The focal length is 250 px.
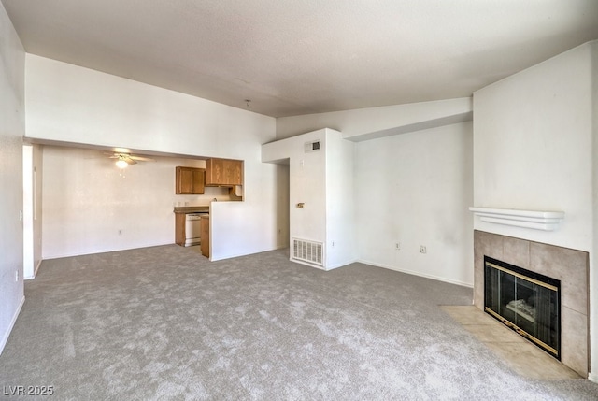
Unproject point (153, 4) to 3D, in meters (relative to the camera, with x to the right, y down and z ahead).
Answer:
(-1.18, -1.60, 2.03)

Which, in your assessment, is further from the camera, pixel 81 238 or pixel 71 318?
pixel 81 238

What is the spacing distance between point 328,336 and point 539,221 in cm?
205

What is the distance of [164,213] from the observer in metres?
6.59

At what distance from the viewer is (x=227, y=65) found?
10.1 ft

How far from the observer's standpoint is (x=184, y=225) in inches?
253

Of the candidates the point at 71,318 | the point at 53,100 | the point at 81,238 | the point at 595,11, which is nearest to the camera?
the point at 595,11

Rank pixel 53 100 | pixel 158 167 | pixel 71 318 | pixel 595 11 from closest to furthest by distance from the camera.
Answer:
1. pixel 595 11
2. pixel 71 318
3. pixel 53 100
4. pixel 158 167

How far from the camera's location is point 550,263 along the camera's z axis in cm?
211

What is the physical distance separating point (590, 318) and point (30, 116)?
6.02m

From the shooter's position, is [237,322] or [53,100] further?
[53,100]

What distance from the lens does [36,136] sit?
3.21 metres

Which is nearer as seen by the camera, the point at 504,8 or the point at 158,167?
the point at 504,8

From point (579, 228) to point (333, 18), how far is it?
2.53 meters

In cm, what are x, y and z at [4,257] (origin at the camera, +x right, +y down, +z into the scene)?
(-258, 50, 218)

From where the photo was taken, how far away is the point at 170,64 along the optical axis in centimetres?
321

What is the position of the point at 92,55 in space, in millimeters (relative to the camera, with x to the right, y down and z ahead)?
(-2572, -1800, 3104)

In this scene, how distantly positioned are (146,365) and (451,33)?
3524 millimetres

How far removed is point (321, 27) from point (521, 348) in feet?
10.7

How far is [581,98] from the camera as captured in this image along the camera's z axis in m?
1.93

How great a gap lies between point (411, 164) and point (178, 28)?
3.62m

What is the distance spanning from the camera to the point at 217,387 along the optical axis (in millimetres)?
1679

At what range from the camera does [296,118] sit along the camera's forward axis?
5.37m
